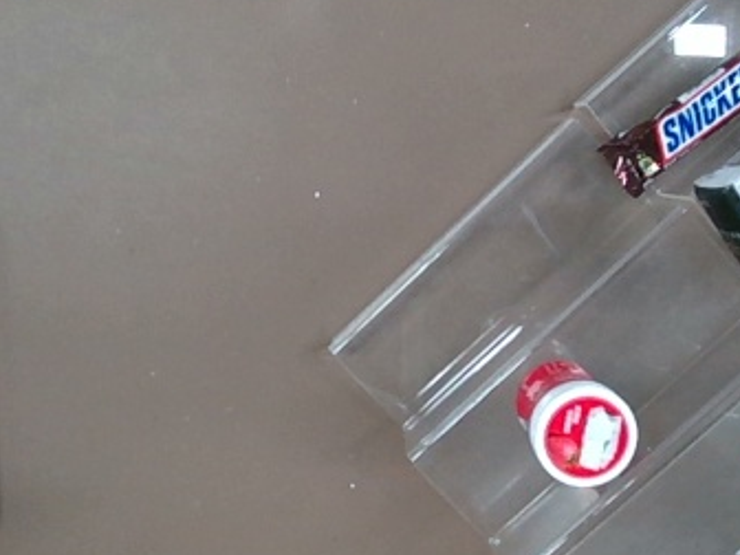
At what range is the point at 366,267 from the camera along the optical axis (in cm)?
60.6

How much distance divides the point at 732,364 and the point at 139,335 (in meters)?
0.41

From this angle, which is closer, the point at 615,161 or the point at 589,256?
the point at 615,161

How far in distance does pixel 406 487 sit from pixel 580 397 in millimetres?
251

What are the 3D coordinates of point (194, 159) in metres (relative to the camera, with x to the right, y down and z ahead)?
(-0.120, -0.080, 0.605)

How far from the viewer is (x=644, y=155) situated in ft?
1.67

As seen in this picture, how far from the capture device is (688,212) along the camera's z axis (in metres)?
0.58

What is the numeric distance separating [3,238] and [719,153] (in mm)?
488

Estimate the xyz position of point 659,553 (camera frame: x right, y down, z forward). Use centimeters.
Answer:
(18.1, 17.3, 53.5)

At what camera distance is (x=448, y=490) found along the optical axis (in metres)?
0.61

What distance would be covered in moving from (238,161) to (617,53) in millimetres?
264

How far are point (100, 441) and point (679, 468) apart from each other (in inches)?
15.66

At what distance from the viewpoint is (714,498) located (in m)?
0.54

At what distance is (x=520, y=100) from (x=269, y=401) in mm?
271

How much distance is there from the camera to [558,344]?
1.951ft

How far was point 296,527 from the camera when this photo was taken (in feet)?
2.06

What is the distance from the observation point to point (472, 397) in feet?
1.95

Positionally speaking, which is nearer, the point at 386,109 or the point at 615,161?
the point at 615,161

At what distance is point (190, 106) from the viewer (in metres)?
0.60

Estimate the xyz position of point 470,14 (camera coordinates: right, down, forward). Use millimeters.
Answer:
(67, -174, 585)

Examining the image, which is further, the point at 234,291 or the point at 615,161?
the point at 234,291
